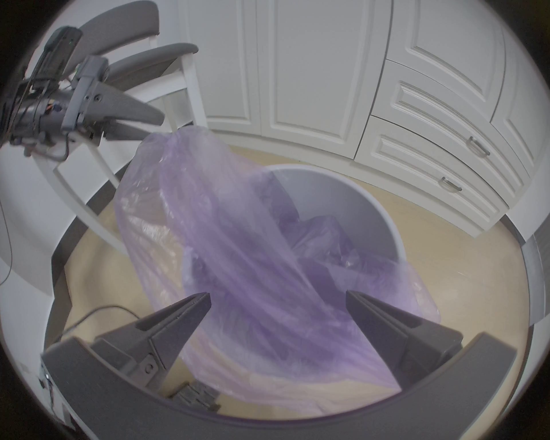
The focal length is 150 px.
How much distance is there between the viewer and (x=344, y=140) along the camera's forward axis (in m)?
0.470

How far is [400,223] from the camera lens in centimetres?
43.6

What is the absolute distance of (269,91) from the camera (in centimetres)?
43.9

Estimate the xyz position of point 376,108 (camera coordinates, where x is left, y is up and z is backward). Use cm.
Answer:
(-31.1, 34.2, -33.2)

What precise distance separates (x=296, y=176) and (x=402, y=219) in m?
0.505

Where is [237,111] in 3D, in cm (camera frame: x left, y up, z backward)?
(16.5, 47.6, -55.4)

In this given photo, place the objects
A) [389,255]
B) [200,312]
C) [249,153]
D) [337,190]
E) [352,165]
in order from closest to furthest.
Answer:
[200,312], [389,255], [337,190], [352,165], [249,153]

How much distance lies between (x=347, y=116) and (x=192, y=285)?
58.0 centimetres

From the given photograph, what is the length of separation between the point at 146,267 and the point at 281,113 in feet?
2.276

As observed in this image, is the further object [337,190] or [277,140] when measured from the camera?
[277,140]

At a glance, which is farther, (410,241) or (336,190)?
(410,241)

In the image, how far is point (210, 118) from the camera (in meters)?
0.631

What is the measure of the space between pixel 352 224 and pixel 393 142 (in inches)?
16.75

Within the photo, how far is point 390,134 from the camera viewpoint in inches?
14.39

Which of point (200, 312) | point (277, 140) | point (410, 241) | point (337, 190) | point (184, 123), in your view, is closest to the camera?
point (200, 312)

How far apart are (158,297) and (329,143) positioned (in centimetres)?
73.3

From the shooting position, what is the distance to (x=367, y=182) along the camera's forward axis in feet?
1.814

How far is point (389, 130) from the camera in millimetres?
360

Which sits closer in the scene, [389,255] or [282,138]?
[389,255]

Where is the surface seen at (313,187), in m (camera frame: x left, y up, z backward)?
(-0.057, 0.049, -0.214)

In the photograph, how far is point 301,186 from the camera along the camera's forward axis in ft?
0.713

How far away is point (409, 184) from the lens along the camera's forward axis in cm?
45.1

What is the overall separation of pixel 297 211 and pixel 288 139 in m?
0.447
